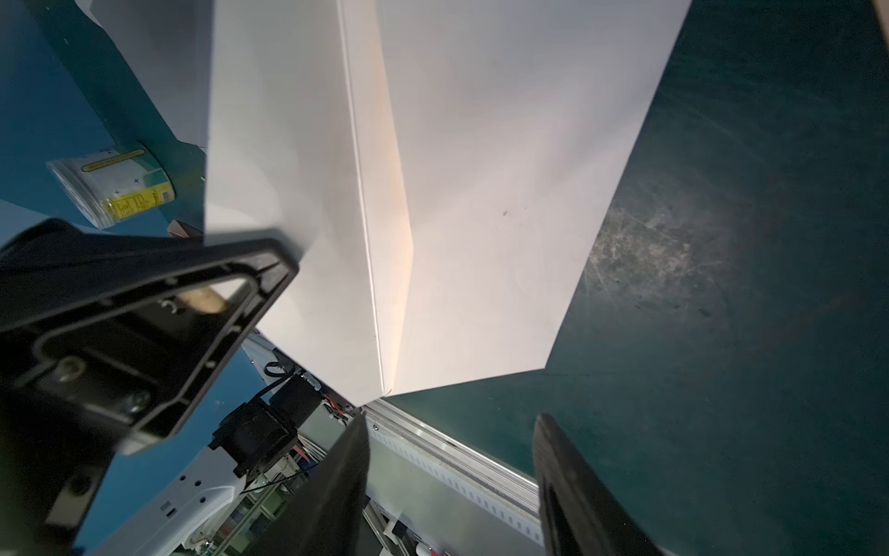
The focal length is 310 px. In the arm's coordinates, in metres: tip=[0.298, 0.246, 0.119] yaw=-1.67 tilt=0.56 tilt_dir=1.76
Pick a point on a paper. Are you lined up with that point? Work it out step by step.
Paper: at (481, 192)
Going straight down, the gripper lands at: (548, 259)
Offset right in the picture ≈ -0.038 m
Offset up in the picture ≈ 0.030 m
Picture right, in the arm's axes = (cos(yaw), sin(yaw)) = (cos(-1.67), sin(-1.67)) = (-0.099, -0.995)
Picture up, in the arm's axes = (-sin(yaw), cos(yaw)) = (0.995, -0.099)
Move = offset right × picture right + offset up × picture up = -0.038 × (-0.099, -0.995) + 0.030 × (0.995, -0.099) = (0.034, 0.035) m
New position = tip + move = (0.298, 0.246) + (0.034, 0.035) = (0.332, 0.281) m
Distance to move = √(0.034² + 0.035²) = 0.049 m
Lined up (within 0.02 m)? 0.049 ≥ 0.02, so no
